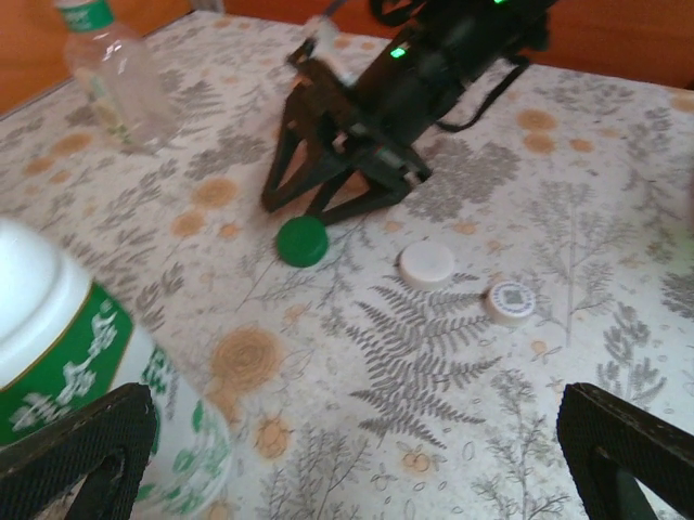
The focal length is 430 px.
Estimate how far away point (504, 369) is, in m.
0.259
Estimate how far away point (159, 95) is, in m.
0.411
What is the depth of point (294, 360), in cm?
27.0
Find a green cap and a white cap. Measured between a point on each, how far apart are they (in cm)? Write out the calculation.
Green cap: at (301, 237), depth: about 31.7 cm
White cap: at (427, 262), depth: about 30.3 cm
Difference in the image plane: about 9.3 cm
Depth difference = 31.7 - 30.3 = 1.4 cm
Straight-line distance = sqrt(difference in the image plane^2 + depth difference^2) = sqrt(9.3^2 + 1.4^2) = 9.4 cm
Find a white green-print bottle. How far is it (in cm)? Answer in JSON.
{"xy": [71, 343], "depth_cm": 11.6}
